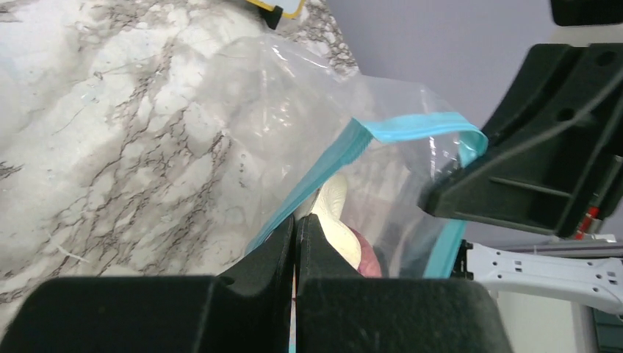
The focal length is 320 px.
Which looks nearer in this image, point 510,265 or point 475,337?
point 475,337

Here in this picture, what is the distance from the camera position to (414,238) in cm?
19.9

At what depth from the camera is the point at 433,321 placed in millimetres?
31

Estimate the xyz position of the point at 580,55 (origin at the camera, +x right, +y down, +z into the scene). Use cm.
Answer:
(14.5, -6.8, 17.2)

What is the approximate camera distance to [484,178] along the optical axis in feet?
0.521

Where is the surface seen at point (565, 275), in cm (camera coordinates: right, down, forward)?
(34.0, 12.8, 42.7)

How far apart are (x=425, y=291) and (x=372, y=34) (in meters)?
0.701

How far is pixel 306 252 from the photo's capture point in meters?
0.094

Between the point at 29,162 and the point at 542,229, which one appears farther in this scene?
the point at 29,162

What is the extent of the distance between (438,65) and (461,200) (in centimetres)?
55.6

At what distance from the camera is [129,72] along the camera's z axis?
0.310 m

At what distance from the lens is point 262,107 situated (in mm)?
434

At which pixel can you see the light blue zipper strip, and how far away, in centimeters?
(411, 127), 13.0 centimeters

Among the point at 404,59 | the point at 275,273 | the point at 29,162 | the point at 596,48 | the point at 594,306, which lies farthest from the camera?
the point at 404,59

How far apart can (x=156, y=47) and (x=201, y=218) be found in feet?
0.618

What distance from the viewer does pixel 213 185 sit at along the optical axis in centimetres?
35.6

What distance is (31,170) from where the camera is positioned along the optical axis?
0.242 meters

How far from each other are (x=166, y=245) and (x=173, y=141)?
0.106 metres
